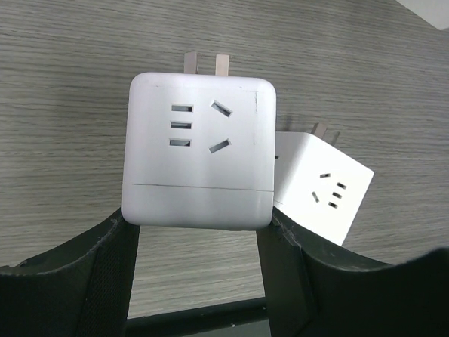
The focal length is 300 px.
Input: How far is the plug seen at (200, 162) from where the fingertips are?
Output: Distance from the claw tips to the plug seen at (200, 162) is estimated at 46 millimeters.
